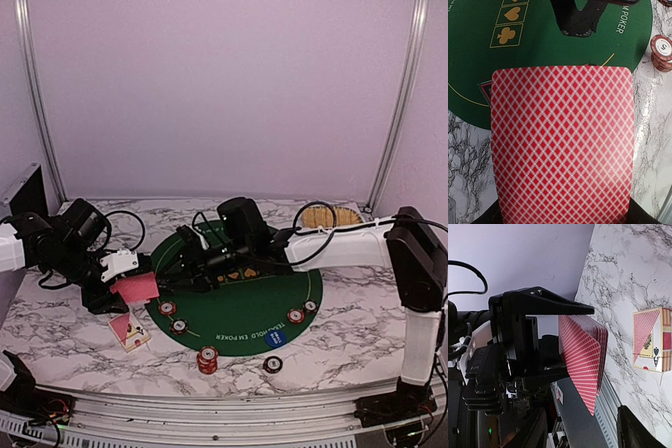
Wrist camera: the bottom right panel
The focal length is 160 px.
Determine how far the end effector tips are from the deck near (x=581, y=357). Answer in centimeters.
4.9 centimeters.
